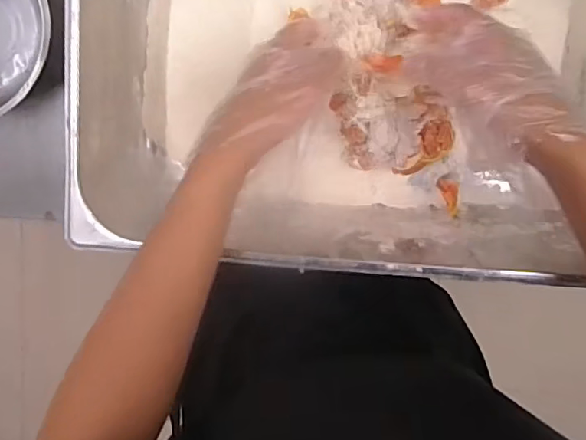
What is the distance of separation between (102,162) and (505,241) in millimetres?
380

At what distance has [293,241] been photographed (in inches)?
18.71

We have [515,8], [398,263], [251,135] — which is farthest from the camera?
[515,8]

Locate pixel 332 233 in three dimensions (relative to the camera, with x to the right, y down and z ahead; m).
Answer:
(0.035, 0.009, 0.494)

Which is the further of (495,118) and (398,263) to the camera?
(398,263)

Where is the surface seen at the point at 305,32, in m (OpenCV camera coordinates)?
(0.011, -0.164, 0.437)

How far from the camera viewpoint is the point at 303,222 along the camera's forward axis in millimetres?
511

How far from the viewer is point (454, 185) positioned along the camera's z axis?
563 mm

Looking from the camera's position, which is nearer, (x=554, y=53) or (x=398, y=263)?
(x=398, y=263)

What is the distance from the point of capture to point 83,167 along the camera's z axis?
1.433ft

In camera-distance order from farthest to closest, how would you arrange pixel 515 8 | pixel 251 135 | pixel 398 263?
pixel 515 8, pixel 398 263, pixel 251 135

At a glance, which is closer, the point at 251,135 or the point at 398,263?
the point at 251,135

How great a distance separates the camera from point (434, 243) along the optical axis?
48.7 cm

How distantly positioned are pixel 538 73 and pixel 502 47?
1.30 inches

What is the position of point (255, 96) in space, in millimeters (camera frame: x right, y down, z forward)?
(-28, -94, 380)

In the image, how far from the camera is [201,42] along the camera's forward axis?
1.651ft

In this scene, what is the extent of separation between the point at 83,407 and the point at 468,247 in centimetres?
33.9

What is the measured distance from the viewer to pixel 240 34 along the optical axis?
0.497 meters

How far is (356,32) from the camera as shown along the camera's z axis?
474 mm

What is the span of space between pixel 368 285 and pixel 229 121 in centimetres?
25.0

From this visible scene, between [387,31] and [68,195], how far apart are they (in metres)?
0.329

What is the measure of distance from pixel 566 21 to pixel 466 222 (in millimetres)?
227

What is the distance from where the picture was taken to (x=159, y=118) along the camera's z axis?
558 mm
